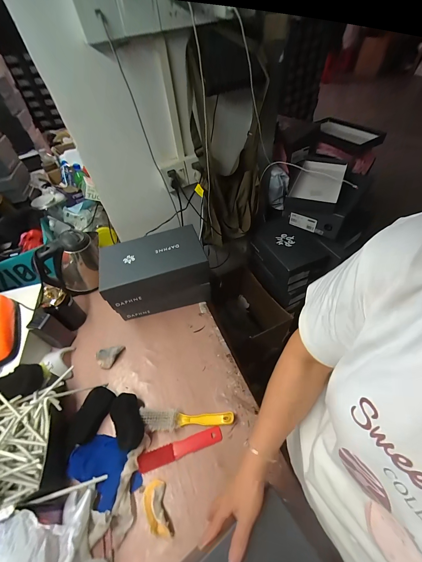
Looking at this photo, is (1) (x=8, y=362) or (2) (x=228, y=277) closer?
(1) (x=8, y=362)

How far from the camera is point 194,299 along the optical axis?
30.58 inches

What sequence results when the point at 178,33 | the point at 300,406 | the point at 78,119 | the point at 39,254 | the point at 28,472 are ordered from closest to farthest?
the point at 300,406 < the point at 28,472 < the point at 178,33 < the point at 78,119 < the point at 39,254

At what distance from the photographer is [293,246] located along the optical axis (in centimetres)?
98.0

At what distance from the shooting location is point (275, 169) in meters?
0.949

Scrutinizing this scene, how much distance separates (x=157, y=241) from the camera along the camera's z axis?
0.701 m

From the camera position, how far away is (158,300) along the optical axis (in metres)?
0.734

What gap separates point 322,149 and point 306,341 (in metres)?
1.079

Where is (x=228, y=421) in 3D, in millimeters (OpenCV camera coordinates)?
(40, 329, 560)

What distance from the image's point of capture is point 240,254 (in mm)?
1268

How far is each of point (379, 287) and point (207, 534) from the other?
47.7 cm

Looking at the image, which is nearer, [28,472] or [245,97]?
[28,472]

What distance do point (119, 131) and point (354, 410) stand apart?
2.559 ft

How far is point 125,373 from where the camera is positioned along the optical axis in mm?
664

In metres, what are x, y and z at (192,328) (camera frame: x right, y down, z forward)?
(-0.057, 0.146, 0.736)

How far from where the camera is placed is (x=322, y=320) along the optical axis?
0.987ft

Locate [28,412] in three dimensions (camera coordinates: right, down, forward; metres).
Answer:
(-0.397, 0.287, 0.519)

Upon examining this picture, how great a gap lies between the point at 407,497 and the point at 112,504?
20.62 inches

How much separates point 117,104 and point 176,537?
0.959 meters

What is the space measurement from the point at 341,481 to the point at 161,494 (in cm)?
38.2

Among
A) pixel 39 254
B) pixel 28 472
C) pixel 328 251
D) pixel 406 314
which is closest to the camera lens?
pixel 406 314

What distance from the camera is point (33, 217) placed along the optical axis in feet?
2.920

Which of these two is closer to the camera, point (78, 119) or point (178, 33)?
point (178, 33)
